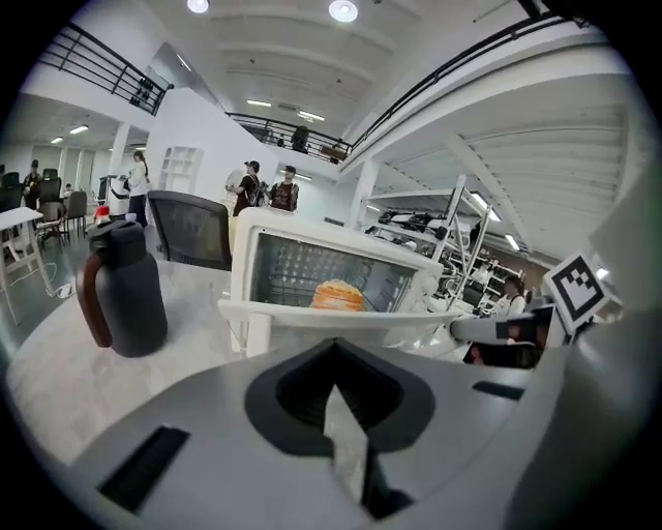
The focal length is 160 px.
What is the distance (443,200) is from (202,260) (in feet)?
6.492

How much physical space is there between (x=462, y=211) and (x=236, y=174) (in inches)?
163.59

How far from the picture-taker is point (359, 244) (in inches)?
9.32

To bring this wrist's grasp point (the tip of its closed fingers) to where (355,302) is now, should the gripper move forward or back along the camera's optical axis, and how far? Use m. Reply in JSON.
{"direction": "forward", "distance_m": 0.227}

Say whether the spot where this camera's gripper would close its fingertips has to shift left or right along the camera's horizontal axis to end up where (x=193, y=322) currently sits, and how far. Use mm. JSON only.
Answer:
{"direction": "left", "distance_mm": 320}

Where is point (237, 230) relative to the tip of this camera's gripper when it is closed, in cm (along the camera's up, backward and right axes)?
(9.3, -6.5, -12.6)

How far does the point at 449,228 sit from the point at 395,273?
1.092m

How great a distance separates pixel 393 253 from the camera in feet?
0.862

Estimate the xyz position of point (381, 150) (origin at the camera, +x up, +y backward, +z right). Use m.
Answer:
(1.956, -2.308, 0.859)

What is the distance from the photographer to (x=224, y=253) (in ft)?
2.150

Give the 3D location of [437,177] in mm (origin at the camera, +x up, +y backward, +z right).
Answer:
(1903, -2838, 2352)

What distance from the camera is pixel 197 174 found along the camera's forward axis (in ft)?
8.255

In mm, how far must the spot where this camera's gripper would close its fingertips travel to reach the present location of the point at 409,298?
274

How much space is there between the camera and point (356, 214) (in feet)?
9.884

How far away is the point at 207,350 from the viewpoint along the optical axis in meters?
0.228

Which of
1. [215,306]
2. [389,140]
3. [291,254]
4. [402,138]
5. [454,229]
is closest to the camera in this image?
[215,306]

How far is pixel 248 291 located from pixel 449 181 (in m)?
4.157

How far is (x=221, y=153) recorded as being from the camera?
2592 mm

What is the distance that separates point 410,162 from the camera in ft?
8.823

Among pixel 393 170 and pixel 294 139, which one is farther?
pixel 294 139

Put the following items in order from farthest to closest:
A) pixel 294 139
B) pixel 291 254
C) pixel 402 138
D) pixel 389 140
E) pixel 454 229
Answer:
pixel 294 139, pixel 389 140, pixel 402 138, pixel 454 229, pixel 291 254

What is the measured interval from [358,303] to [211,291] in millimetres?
423

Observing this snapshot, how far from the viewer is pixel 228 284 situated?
0.459 meters

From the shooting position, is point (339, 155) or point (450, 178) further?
point (339, 155)

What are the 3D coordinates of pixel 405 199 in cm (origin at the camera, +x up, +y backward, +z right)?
(83.1, -185.2, 97.4)

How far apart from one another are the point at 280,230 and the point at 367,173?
3.252m
